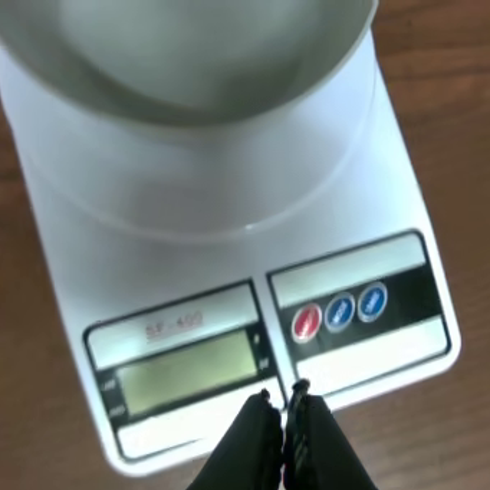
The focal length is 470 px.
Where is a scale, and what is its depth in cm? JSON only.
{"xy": [229, 245], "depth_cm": 18.5}
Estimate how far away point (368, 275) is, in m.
0.193
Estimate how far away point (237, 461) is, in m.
0.066
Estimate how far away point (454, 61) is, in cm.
23.3
